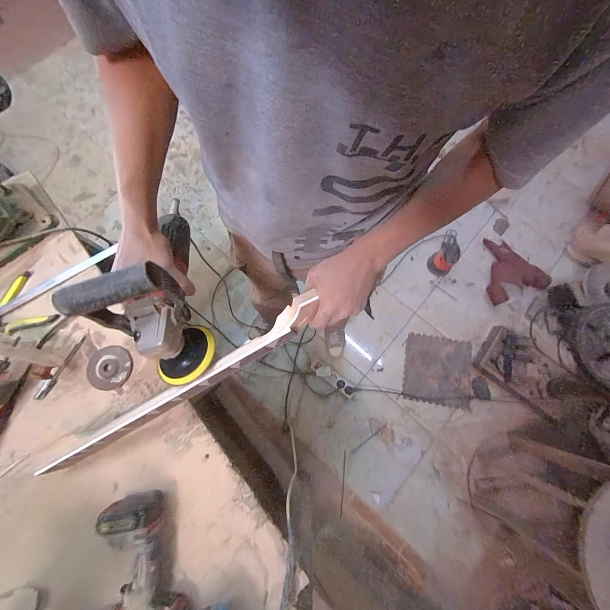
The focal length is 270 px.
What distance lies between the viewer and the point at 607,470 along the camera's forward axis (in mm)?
863

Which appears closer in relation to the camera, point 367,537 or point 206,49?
point 206,49

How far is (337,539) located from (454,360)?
35.03 inches

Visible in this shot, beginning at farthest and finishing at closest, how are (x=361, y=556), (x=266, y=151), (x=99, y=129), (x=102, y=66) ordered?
1. (x=99, y=129)
2. (x=361, y=556)
3. (x=102, y=66)
4. (x=266, y=151)

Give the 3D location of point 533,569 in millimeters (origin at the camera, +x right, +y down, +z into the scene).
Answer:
(802, 927, 951)

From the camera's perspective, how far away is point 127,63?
302 millimetres

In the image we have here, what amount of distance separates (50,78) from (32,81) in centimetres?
9.0

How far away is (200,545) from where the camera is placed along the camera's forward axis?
484 millimetres

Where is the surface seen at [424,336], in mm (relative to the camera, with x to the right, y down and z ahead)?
(568, 151, 1294)

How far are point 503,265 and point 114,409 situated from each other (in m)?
1.67

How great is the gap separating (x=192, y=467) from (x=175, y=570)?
16.2 centimetres

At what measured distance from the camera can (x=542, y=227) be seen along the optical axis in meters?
1.46

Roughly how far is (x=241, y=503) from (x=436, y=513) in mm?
1003

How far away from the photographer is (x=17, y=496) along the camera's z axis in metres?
0.51

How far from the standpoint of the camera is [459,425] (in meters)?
1.18

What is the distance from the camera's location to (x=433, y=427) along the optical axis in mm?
1188

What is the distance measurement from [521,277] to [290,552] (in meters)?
1.50

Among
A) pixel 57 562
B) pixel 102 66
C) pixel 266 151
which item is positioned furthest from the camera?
pixel 57 562

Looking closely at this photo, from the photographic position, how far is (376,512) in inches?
43.56

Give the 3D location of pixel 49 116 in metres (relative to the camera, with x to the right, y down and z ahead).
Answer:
(-1.404, -1.034, 1.491)

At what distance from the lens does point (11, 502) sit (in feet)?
1.65

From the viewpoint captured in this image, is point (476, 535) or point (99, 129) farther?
point (99, 129)

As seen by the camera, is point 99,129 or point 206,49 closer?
point 206,49
